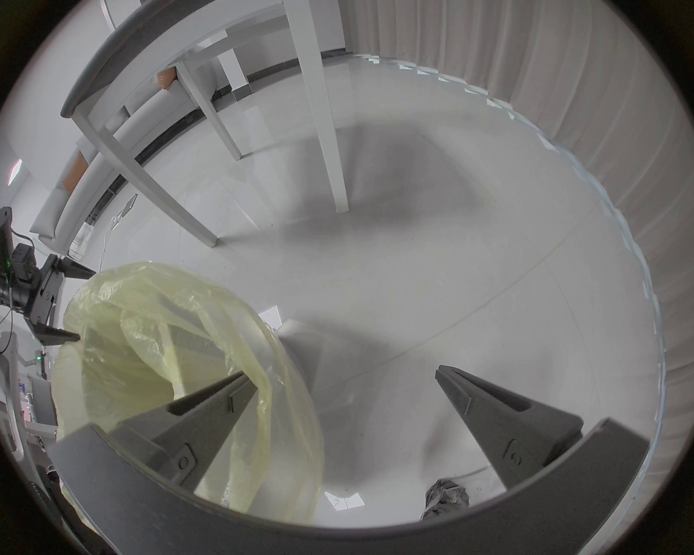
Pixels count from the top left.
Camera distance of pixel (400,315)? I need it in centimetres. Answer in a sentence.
The camera sees pixel (400,315) at a depth of 29.1 cm.
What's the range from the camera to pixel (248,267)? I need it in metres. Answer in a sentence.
Seen from the camera, pixel (248,267) lies at a depth of 0.363 m.
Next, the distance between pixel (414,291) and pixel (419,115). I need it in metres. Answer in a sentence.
The distance of pixel (414,291) from pixel (419,115) is about 0.666 m.
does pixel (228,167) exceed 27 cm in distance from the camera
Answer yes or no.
yes
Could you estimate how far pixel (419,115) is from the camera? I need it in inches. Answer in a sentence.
From the viewpoint of this photo, pixel (419,115) is 20.4 in away.
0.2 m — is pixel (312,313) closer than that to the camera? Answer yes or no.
no
